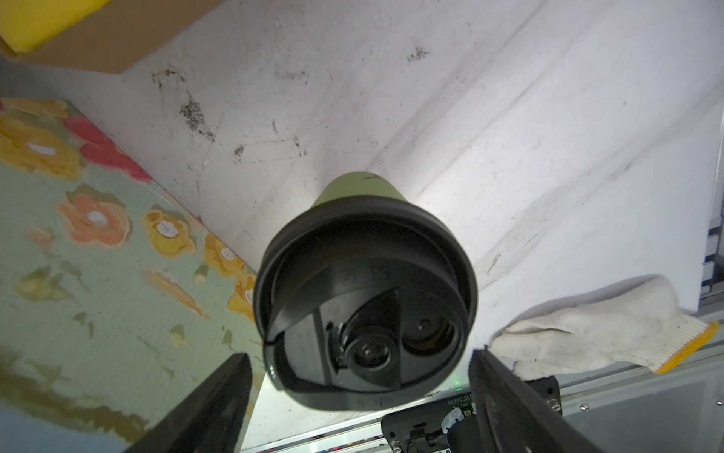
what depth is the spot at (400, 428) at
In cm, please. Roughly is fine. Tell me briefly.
Measured from the camera, the spot at (400, 428) is 30 cm away.
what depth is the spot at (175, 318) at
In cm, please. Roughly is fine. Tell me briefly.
Measured from the camera, the spot at (175, 318) is 15 cm away.
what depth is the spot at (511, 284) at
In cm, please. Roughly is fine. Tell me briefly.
Measured from the camera, the spot at (511, 284) is 23 cm away.
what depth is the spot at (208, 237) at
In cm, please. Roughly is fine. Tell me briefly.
Measured from the camera, the spot at (208, 237) is 20 cm away.
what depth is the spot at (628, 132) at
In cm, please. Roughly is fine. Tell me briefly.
Measured from the camera, the spot at (628, 132) is 18 cm away.
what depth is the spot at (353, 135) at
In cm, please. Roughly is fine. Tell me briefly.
Measured from the camera, the spot at (353, 135) is 18 cm away.
